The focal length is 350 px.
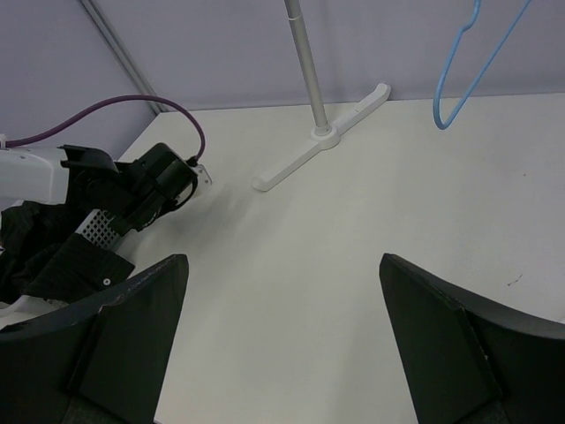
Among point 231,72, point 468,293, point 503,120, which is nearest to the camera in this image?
point 468,293

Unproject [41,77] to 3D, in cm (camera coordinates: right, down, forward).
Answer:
(-56.6, -32.1, 79.2)

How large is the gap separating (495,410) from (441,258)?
17.63 inches

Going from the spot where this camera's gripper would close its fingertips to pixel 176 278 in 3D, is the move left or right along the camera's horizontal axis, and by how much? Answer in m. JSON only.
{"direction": "left", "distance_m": 0.042}

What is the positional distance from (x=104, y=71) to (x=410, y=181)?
84.8 centimetres

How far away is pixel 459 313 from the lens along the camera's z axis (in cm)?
8.3

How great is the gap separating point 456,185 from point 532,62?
29.1 cm

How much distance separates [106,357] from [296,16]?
566mm

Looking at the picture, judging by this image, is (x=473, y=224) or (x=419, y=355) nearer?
(x=419, y=355)

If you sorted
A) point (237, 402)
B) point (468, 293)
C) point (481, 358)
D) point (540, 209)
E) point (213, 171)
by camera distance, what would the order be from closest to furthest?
1. point (481, 358)
2. point (468, 293)
3. point (237, 402)
4. point (540, 209)
5. point (213, 171)

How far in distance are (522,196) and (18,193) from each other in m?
0.661

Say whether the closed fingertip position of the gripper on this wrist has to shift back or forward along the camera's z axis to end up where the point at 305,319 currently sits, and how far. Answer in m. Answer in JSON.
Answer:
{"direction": "forward", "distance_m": 0.335}

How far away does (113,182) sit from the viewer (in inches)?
17.34

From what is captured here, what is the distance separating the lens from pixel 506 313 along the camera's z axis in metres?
0.082

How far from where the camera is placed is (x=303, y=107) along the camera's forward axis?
0.841 meters

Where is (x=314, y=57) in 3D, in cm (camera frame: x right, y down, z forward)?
(6.4, -35.1, 76.4)

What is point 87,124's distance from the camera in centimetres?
90.5

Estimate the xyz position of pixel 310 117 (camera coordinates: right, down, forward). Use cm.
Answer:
(5.6, -22.7, 80.1)

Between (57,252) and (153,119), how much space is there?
24.90 inches

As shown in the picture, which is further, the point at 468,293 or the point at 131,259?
the point at 131,259

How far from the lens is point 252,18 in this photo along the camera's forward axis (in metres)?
0.742

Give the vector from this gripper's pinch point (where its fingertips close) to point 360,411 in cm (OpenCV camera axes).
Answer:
(8.7, 20.4, 24.3)

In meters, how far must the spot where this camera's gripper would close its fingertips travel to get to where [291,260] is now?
0.412

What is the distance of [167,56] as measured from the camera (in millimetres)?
910

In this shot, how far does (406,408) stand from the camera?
38.1 centimetres

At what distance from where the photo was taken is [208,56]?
2.839ft
